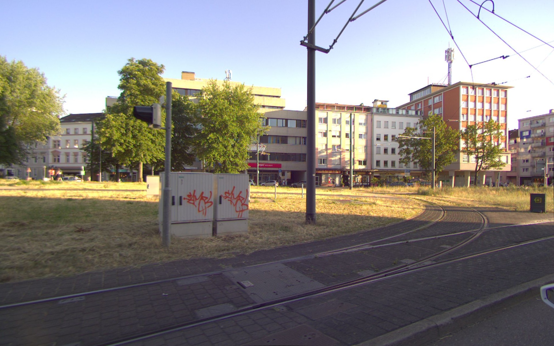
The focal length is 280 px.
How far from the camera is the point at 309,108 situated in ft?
28.3

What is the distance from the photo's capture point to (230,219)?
22.6ft

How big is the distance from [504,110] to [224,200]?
80783 millimetres

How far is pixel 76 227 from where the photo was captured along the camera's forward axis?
614 centimetres

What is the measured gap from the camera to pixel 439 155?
58.5 meters

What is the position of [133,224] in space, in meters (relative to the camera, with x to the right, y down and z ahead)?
(-3.36, 1.09, 6.54)

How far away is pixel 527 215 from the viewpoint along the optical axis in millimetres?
11661

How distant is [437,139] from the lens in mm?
59623

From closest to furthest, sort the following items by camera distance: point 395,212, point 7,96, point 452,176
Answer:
point 395,212 → point 7,96 → point 452,176

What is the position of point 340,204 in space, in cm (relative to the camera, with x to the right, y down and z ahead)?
(280, 130, 1299)

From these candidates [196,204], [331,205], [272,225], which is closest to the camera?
[196,204]

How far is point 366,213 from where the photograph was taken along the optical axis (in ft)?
35.1

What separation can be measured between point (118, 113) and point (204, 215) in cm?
3343

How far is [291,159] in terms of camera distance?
222ft

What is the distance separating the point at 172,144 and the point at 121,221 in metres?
44.6

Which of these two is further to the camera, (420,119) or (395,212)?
(420,119)

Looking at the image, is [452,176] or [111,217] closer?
[111,217]

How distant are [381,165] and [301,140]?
65.0ft

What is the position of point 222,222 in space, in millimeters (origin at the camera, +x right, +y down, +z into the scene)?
(-1363, 1101, 6812)

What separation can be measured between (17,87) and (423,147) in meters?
74.0

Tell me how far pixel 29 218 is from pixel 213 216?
15.5 ft

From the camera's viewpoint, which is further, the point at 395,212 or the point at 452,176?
the point at 452,176

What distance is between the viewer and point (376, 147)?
66.3 metres
